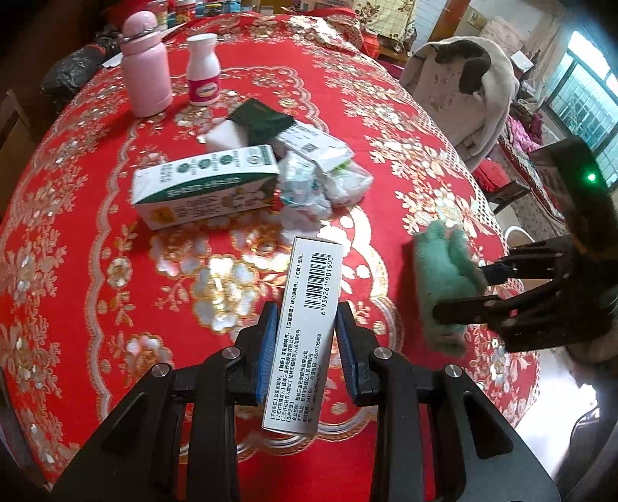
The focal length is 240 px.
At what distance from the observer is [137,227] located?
18.4 centimetres

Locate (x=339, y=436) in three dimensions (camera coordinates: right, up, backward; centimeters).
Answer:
(2.6, -14.3, -14.4)

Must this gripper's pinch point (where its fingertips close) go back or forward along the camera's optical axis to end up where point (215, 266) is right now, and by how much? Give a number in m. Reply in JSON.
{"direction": "forward", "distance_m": 0.054}

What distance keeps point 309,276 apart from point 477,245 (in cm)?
26.3

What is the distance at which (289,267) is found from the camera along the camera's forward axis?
12.1 centimetres

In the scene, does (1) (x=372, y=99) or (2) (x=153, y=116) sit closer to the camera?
(2) (x=153, y=116)

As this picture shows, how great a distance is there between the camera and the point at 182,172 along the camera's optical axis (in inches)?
6.17

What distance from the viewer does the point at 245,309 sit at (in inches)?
6.89

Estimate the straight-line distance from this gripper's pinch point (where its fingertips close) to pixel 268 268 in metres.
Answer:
0.072

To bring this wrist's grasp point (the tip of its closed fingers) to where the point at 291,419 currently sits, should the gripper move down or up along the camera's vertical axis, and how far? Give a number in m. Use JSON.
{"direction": "down", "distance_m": 0.045}

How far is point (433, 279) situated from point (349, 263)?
0.243 feet

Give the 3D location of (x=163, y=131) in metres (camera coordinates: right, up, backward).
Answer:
(-0.185, 0.158, -0.242)

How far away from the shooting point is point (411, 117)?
0.362 metres

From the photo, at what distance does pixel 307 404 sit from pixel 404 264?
166mm

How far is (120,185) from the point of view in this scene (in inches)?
7.82

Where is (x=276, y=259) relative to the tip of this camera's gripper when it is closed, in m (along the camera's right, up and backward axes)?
(-0.024, 0.029, -0.067)

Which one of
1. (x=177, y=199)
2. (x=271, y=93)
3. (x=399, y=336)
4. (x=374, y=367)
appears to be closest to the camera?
(x=374, y=367)

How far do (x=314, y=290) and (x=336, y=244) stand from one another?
2.8cm

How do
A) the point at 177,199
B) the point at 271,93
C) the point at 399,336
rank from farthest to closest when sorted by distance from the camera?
the point at 271,93
the point at 399,336
the point at 177,199

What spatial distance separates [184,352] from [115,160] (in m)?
0.249

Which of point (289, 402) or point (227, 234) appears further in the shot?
point (227, 234)

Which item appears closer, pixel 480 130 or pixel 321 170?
pixel 321 170

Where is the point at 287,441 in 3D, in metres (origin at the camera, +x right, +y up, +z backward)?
(-0.013, -0.141, -0.136)

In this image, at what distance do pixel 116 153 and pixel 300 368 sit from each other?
0.324 meters

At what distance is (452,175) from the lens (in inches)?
12.04

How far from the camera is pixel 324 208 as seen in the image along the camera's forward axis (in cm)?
20.1

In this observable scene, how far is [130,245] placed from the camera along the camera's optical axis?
6.93 inches
